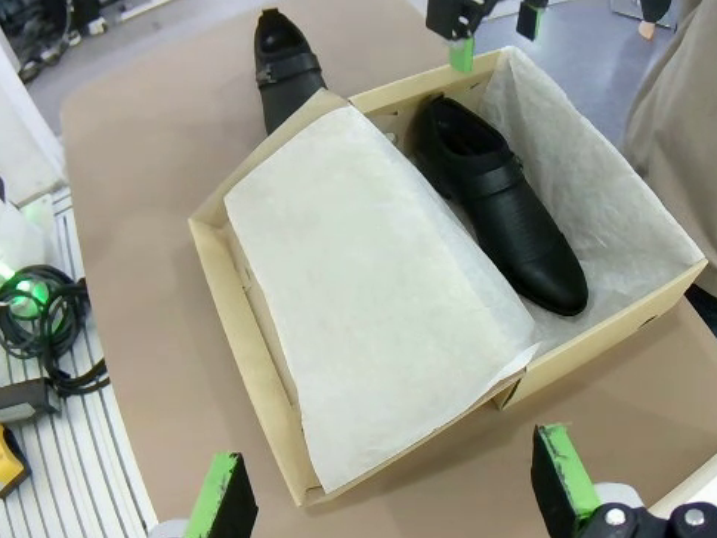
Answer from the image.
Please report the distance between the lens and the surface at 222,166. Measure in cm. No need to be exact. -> 69 centimetres
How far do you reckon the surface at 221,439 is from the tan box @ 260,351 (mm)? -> 99 millimetres
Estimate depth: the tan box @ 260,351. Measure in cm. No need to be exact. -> 54 centimetres
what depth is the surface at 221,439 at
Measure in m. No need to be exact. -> 0.50 metres
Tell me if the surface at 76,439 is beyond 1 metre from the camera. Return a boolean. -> false
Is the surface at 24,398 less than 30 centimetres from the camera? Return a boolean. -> false
